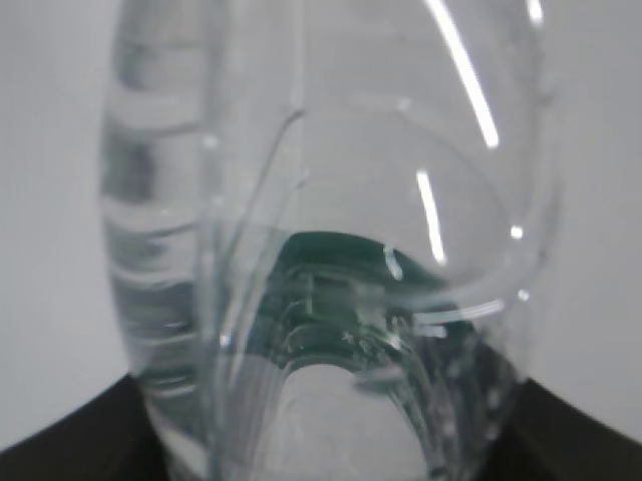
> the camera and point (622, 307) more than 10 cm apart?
yes
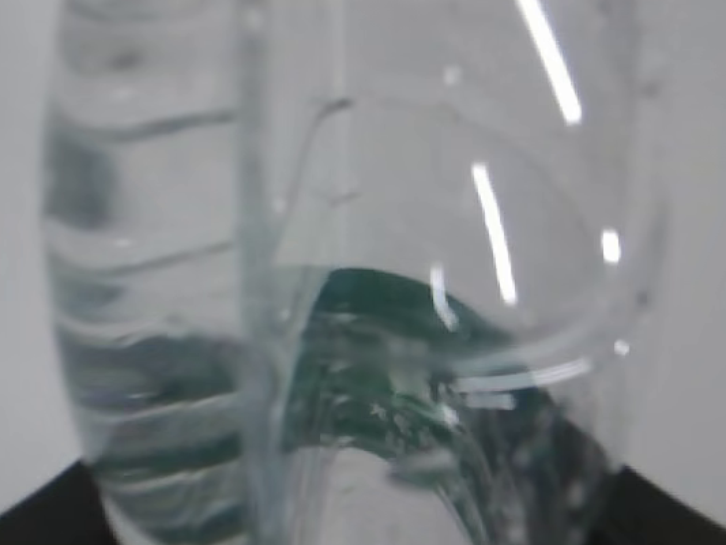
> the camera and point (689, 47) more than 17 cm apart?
yes
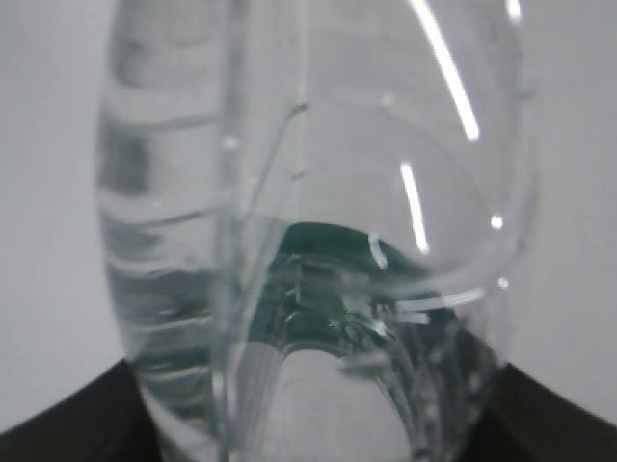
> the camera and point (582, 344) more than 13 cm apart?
yes
